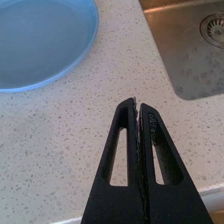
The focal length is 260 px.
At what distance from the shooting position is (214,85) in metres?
0.544

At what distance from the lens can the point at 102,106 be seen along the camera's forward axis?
0.999 ft

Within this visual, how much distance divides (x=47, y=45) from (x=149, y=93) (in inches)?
6.31

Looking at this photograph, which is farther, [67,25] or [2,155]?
[67,25]

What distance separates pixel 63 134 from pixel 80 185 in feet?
0.198

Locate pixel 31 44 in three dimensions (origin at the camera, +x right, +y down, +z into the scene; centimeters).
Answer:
(-11.3, -9.5, 36.7)

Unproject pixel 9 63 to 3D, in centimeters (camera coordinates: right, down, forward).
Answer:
(-13.9, -6.6, 35.4)

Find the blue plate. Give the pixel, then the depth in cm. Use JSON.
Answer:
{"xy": [20, 31], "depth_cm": 38.0}

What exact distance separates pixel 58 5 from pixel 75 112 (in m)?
0.185

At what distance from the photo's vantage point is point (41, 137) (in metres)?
0.288

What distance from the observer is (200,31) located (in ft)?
2.041

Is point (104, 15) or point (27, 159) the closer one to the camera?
point (27, 159)

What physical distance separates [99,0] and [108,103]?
0.580 ft

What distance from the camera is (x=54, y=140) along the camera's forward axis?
0.937 feet

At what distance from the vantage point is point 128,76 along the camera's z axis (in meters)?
0.323

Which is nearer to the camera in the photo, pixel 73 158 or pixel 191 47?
pixel 73 158

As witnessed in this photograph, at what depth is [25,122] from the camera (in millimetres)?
298

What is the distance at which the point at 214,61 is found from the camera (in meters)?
0.573
